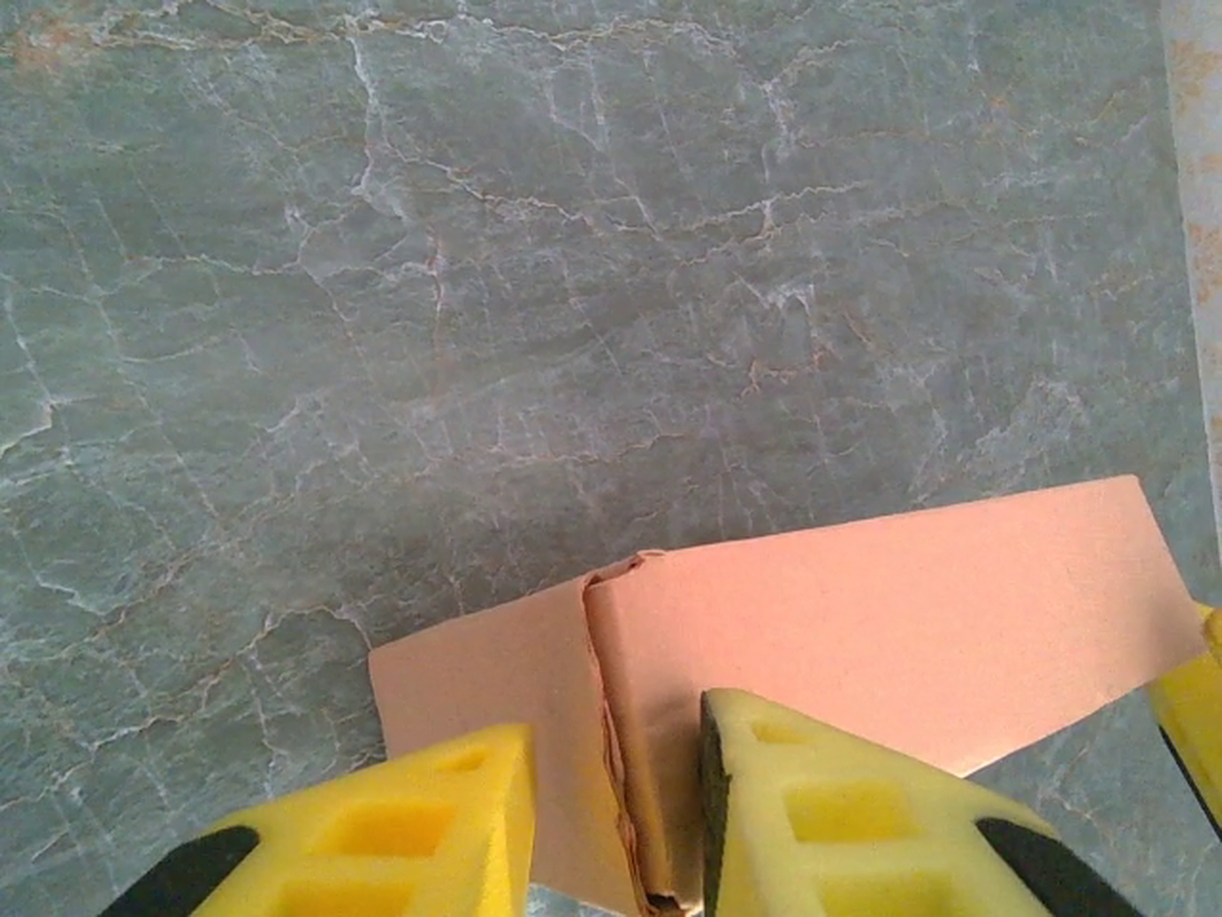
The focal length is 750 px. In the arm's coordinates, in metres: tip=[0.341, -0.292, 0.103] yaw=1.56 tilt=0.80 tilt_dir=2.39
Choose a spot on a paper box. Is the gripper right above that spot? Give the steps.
Paper box: at (948, 635)
Spot straight below the gripper: (611, 738)
Error right in the picture ≈ 0.059 m
Error up in the picture ≈ 0.009 m
Picture right, in the arm's axes = (cos(yaw), sin(yaw)) = (cos(1.56), sin(1.56)) = (0.011, 1.000)
Picture up, in the arm's axes = (-sin(yaw), cos(yaw)) = (-1.000, 0.011)
Move = error right · picture right + error up · picture up = 0.059 · (0.011, 1.000) + 0.009 · (-1.000, 0.011) = (-0.008, 0.059) m
New position = tip + move = (0.341, -0.292) + (-0.008, 0.059) = (0.333, -0.233) m
Distance to move = √((-0.008)² + 0.059²) = 0.060 m
Lined up (within 0.02 m)? 0.060 ≥ 0.02, so no
